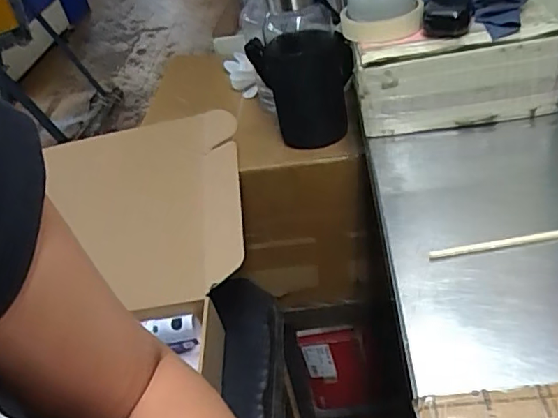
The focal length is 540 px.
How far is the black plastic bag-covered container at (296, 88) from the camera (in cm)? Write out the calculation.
Edges: (300, 30), (300, 149)
Real size ≈ 15.7 cm
Apparent size = 149 − 30 = 119 px
Depth = focal length × real size / apparent size = 540 × 15.7 / 119 = 71.2 cm
